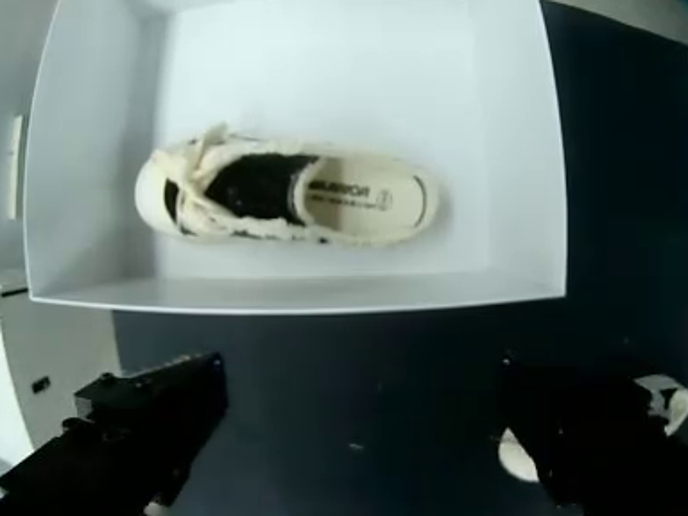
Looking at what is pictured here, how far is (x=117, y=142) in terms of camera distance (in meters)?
0.33

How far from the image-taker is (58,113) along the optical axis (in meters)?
0.23

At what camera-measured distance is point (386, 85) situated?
0.33 meters

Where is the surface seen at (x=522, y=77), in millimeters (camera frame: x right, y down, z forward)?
(131, -131, 233)

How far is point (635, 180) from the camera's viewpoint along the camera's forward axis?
330mm

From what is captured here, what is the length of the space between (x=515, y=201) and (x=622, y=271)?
196mm

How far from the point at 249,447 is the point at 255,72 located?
1.269ft

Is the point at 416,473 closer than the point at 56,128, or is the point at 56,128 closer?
the point at 56,128

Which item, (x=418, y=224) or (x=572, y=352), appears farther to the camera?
(x=572, y=352)

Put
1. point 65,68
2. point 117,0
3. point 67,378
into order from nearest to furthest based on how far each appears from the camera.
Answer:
point 65,68 < point 117,0 < point 67,378

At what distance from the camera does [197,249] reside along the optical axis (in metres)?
0.35

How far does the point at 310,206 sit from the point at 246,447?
0.27 meters

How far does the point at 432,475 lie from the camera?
36.3 centimetres

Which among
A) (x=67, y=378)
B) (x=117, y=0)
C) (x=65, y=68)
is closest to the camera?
(x=65, y=68)

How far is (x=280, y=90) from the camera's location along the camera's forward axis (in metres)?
0.33

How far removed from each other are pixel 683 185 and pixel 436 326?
14.58 inches

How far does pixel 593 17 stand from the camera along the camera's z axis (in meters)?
0.31

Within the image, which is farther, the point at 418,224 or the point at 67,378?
the point at 67,378

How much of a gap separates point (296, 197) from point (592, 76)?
0.35 meters

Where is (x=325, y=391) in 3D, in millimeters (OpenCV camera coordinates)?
(-19, 131, 357)

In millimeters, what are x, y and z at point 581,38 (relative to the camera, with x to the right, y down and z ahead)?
(272, -247, 317)

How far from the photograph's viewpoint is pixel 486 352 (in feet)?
1.15

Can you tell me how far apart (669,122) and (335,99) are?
16.36 inches
